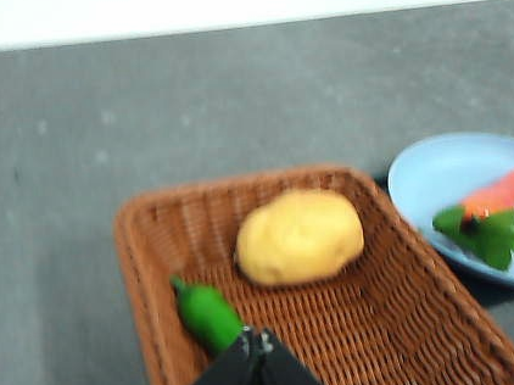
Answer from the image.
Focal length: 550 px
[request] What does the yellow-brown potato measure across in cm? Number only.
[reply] 8.7
